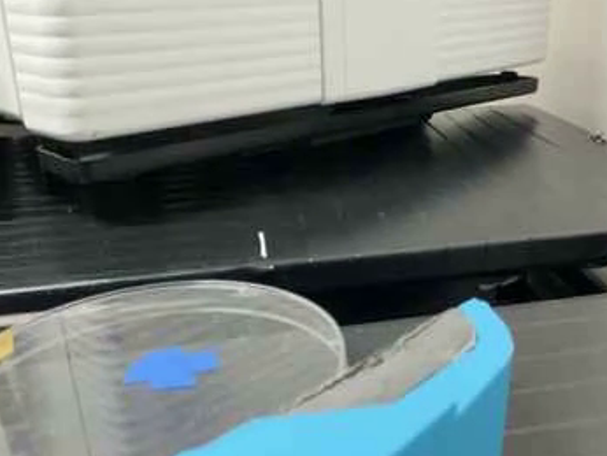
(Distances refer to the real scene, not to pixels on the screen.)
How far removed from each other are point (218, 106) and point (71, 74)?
6.3cm

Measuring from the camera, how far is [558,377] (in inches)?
7.20

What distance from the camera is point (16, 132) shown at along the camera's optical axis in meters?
0.50

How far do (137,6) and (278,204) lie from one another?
9.9 cm

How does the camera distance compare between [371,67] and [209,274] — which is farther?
[371,67]

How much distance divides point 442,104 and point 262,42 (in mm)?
139

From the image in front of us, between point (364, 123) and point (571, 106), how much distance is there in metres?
0.20

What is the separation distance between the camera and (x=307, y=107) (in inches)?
14.85

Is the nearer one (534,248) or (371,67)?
(534,248)

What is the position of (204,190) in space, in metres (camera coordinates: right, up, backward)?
(-0.046, 0.018, -0.369)

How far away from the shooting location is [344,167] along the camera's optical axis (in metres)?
0.39

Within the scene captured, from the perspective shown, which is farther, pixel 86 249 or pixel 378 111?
pixel 378 111

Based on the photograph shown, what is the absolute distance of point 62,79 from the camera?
301 mm

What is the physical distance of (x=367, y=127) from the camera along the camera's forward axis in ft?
1.35

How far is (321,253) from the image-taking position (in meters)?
0.29

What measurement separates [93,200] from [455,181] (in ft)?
0.56

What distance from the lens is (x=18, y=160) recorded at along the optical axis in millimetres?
446

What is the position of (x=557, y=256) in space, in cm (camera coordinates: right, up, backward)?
(9.7, -1.1, -28.5)

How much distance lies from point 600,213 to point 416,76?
140 mm

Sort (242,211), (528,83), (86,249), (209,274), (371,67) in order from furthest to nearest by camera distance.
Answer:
1. (528,83)
2. (371,67)
3. (242,211)
4. (86,249)
5. (209,274)

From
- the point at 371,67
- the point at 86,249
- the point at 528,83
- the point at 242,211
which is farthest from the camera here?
the point at 528,83

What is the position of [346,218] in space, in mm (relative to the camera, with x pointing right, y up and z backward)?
(18, 4, -321)

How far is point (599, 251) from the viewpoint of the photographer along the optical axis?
0.944 ft
